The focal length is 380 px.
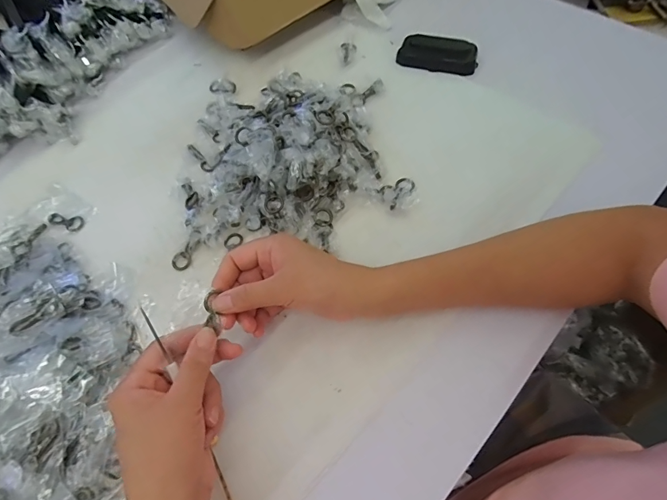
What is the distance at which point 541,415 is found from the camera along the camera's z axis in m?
0.464

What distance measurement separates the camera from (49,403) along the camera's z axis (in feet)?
1.141

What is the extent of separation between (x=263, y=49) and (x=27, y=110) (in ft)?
1.136

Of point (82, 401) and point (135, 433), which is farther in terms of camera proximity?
point (82, 401)

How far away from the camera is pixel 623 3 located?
53.8 cm

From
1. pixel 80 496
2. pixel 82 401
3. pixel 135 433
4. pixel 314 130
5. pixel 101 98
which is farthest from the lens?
pixel 101 98

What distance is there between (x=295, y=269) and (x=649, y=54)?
594mm

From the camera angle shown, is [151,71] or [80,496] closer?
[80,496]

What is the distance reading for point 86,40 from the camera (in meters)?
0.593

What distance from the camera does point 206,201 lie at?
18.34 inches

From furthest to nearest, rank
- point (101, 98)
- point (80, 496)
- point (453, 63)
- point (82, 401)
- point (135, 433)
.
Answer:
point (101, 98) → point (453, 63) → point (82, 401) → point (80, 496) → point (135, 433)

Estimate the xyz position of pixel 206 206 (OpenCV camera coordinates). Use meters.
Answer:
(-0.155, -0.053, 0.463)

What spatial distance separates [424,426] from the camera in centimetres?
33.7

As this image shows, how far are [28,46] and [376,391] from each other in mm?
656

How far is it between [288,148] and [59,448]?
357mm

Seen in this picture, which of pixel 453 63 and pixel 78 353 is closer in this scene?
pixel 78 353

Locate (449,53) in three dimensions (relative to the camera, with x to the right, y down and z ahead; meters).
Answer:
(0.157, -0.267, 0.516)

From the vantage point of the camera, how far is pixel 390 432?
34.0cm

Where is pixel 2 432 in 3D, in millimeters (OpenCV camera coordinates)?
(-296, 163, 340)

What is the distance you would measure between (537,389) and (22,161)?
78.3cm

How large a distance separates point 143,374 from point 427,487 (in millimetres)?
254

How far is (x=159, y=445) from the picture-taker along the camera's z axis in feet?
0.889

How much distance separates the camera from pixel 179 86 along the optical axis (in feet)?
1.917
